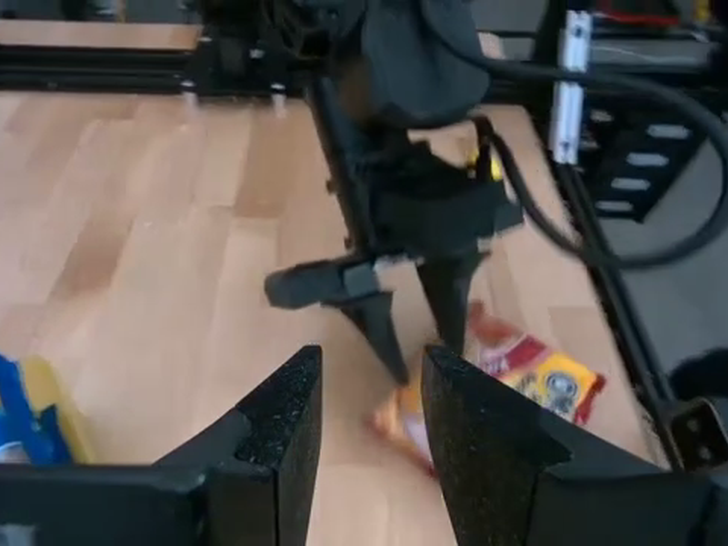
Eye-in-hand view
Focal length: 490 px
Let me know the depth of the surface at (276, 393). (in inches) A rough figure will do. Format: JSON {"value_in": 3}
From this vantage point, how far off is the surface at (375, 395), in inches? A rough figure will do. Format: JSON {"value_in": 15}
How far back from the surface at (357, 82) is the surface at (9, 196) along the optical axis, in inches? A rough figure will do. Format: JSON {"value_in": 8}
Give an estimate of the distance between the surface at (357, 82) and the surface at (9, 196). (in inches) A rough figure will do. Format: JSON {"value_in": 16}
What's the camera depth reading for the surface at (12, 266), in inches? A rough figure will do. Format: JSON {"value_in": 16}
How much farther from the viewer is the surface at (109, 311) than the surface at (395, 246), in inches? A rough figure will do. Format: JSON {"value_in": 4}
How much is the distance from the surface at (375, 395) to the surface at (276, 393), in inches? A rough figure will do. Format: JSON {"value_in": 12}
